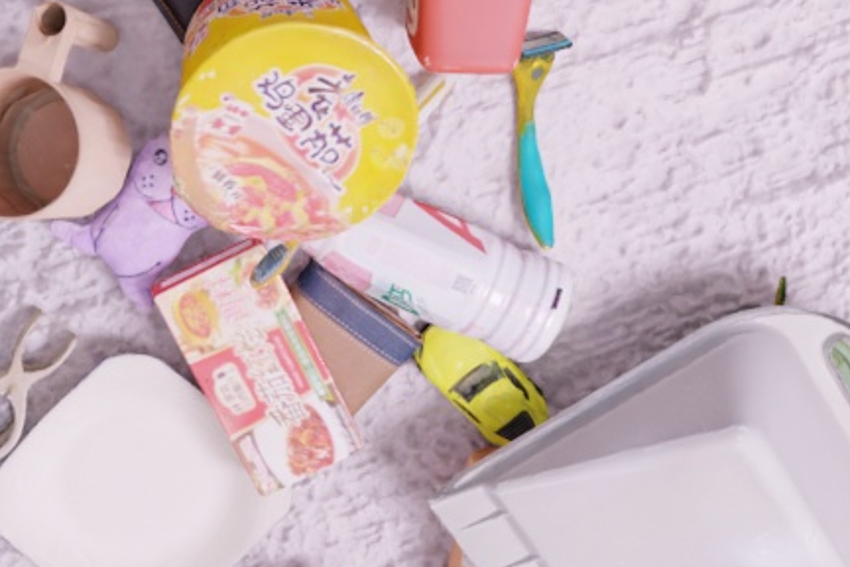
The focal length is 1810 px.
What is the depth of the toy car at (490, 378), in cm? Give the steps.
Edge pixels: (429, 326), (528, 430)
Actual size across the view ≈ 9.3 cm
Size in pixels = √((528 - 429)² + (430 - 326)²) = 144 px
Distance from the camera = focal length · actual size / size in pixels = 1810 · 9.3 / 144 = 116.9 cm
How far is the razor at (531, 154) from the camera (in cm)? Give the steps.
Edge pixels: (558, 31), (540, 248)
Actual size across the view ≈ 13.3 cm
Size in pixels = √((558 - 540)² + (248 - 31)²) = 218 px
Distance from the camera = focal length · actual size / size in pixels = 1810 · 13.3 / 218 = 110.4 cm
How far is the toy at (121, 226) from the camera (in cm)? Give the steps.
Edge pixels: (54, 234), (167, 137)
Actual size across the view ≈ 9.0 cm
Size in pixels = √((167 - 54)² + (234 - 137)²) = 149 px
Distance from the camera = focal length · actual size / size in pixels = 1810 · 9.0 / 149 = 109.3 cm
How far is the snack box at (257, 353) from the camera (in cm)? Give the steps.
Edge pixels: (206, 260), (311, 477)
Actual size across the view ≈ 14.9 cm
Size in pixels = √((311 - 206)² + (477 - 260)²) = 241 px
Distance from the camera = focal length · actual size / size in pixels = 1810 · 14.9 / 241 = 111.9 cm
